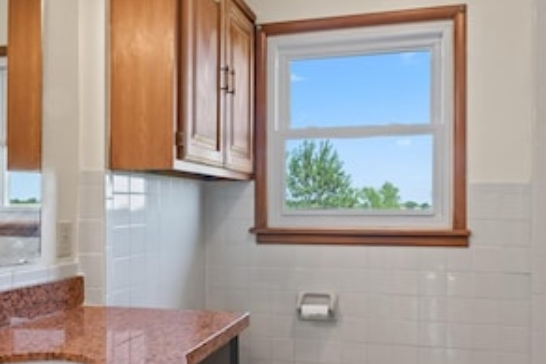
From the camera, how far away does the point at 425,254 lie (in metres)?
2.23

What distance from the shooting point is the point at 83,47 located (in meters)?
1.63

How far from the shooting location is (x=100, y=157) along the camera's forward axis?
1627mm

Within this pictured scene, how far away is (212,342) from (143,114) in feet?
2.53

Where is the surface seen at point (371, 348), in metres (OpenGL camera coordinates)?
(0.42, -0.72, -2.26)

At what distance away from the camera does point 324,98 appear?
96.4 inches

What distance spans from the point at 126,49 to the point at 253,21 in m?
0.89

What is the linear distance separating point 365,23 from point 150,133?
1.20 meters

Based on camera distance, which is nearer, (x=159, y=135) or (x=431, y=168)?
(x=159, y=135)

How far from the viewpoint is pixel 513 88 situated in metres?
2.16

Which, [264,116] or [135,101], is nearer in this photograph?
[135,101]

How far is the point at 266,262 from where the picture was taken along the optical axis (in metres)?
2.40

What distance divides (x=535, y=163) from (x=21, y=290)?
1923 millimetres

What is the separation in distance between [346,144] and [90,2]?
1.27 m

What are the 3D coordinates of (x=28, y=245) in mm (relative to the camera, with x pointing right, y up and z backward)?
(-691, -180, -1456)

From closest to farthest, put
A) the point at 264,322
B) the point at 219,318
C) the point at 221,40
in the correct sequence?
the point at 219,318 → the point at 221,40 → the point at 264,322

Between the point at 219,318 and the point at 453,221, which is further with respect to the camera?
the point at 453,221

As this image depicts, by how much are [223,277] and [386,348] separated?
795mm

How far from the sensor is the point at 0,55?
1.39 m

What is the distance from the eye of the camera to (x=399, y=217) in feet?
7.70

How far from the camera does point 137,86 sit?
64.5 inches

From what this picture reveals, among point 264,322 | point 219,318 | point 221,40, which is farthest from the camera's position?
point 264,322

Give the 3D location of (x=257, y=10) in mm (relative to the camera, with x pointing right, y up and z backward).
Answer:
(-77, 806, -2445)
